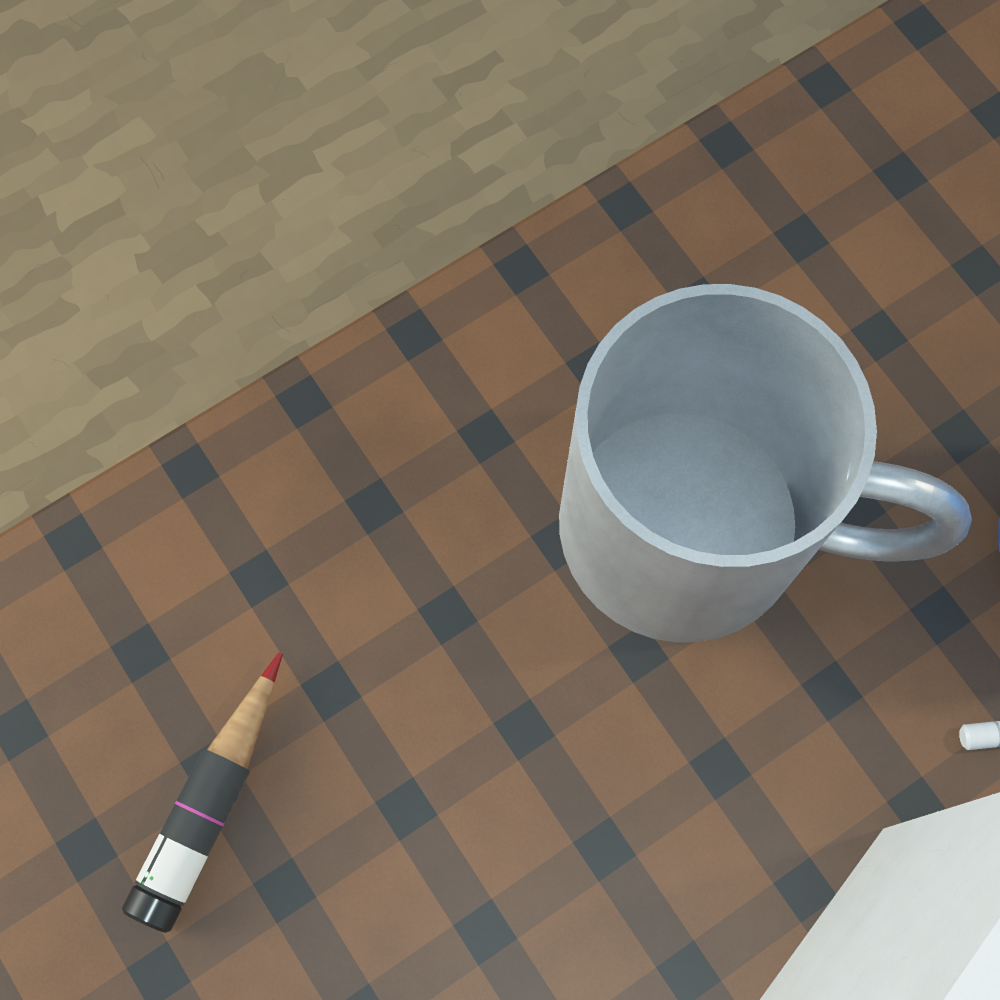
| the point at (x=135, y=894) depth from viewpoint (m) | 0.425 |
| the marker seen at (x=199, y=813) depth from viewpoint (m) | 0.431 |
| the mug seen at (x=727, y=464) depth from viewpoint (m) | 0.475 |
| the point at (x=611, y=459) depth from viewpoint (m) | 0.476 |
